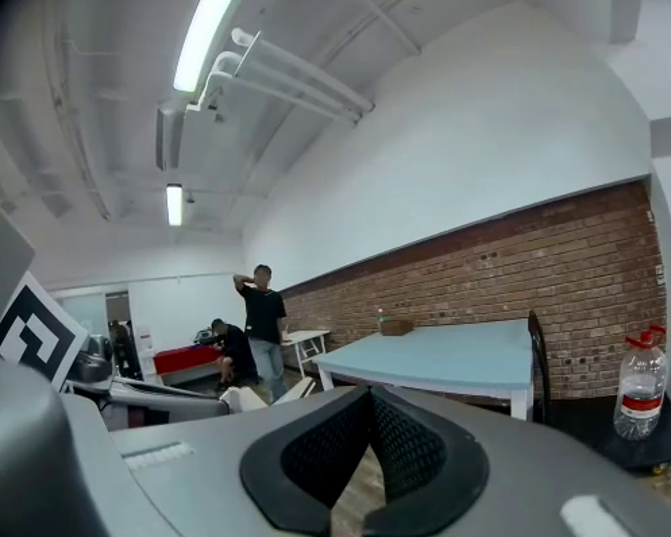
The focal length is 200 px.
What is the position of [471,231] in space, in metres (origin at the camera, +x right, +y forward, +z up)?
(0.876, 1.139, 0.261)

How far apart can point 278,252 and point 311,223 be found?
97.3 centimetres

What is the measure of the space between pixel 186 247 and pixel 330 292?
3.432 meters

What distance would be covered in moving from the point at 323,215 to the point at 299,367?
2.347 m

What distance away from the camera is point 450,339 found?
0.962 metres

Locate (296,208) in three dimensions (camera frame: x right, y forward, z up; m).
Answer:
(-0.508, 2.605, 0.769)

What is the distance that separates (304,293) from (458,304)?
79.47 inches

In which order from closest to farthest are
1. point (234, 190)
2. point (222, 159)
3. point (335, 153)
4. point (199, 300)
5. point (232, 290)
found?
point (335, 153) → point (222, 159) → point (234, 190) → point (199, 300) → point (232, 290)

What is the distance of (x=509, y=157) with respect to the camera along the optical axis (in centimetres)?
82.1

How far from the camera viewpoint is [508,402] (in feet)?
2.960

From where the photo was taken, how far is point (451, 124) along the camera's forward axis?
1.067m

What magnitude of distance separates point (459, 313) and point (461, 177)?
906 mm

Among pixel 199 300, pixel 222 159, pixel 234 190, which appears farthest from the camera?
pixel 199 300

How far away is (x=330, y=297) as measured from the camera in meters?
2.344

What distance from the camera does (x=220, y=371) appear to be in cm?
306.5

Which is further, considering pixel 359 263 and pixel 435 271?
pixel 359 263

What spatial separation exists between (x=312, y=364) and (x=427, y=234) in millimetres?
2398

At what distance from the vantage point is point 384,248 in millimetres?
1558

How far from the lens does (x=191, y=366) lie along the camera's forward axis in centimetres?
283.8

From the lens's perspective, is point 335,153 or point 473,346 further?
point 335,153

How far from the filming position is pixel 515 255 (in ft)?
3.051

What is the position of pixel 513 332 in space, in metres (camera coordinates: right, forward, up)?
(0.881, 0.747, -0.310)

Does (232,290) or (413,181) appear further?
(232,290)
